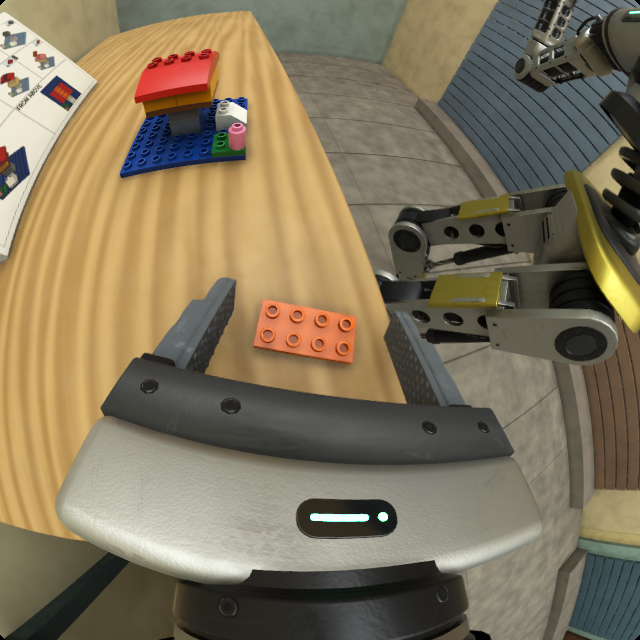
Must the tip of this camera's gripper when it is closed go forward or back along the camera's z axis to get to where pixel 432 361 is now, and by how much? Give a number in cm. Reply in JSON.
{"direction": "back", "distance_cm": 3.8}

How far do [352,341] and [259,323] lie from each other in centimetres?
6.1

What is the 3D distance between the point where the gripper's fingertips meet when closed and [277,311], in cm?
2.7

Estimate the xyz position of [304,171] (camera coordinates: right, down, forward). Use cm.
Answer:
(-1.4, -13.7, 22.4)

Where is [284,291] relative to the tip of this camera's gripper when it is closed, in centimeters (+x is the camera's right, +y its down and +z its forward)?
(-2.1, -1.4, 3.1)

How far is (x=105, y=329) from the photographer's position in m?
0.149

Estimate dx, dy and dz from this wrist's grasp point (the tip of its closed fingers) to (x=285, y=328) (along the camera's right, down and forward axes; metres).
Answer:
(-0.019, 0.011, 0.017)

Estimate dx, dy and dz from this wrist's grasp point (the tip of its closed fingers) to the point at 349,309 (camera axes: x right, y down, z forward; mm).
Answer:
(24, -2, 36)

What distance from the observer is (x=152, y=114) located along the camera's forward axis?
0.161m

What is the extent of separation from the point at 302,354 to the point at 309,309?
3.0 cm

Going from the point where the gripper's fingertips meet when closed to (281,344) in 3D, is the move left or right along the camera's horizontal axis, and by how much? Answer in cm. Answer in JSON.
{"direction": "left", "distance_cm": 2.1}

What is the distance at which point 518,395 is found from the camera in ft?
3.458

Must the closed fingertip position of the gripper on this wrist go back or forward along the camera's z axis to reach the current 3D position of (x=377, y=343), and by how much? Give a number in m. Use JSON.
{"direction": "forward", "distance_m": 0.033}

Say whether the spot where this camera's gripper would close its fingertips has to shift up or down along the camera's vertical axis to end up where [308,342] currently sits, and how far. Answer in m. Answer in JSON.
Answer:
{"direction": "down", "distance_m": 0.020}

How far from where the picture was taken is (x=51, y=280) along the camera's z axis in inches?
5.77

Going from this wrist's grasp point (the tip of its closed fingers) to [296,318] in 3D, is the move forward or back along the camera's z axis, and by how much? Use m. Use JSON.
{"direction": "forward", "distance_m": 0.019}

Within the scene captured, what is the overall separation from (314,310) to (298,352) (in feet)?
0.098

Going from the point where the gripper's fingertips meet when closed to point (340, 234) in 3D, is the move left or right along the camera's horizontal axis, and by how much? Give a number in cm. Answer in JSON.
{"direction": "right", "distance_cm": 2.0}

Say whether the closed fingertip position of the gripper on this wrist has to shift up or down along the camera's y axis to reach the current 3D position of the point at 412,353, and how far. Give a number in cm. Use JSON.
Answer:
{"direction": "down", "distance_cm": 2.2}

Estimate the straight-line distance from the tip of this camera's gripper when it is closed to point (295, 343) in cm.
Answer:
2.6
